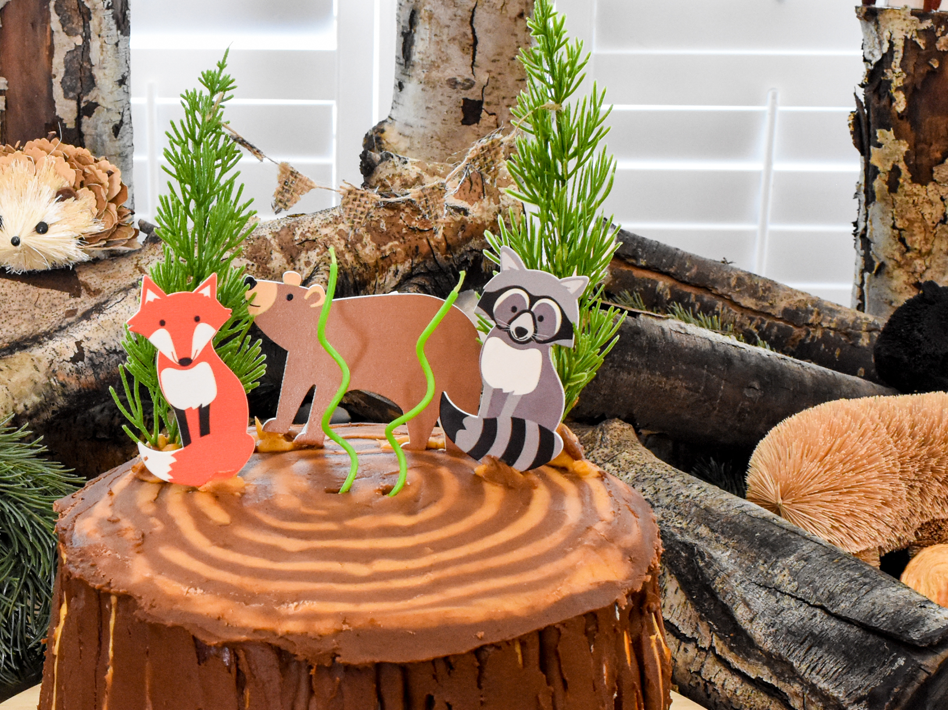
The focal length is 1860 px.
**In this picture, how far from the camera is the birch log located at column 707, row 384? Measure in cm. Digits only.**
95.7

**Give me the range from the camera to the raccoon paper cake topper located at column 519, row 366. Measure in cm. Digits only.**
66.3

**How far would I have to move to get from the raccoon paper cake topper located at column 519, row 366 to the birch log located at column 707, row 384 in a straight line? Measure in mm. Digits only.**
318

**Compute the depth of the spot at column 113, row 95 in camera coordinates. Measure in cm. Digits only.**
104.6

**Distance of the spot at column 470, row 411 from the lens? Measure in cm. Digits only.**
69.2

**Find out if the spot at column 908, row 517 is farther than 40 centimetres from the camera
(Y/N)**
Y

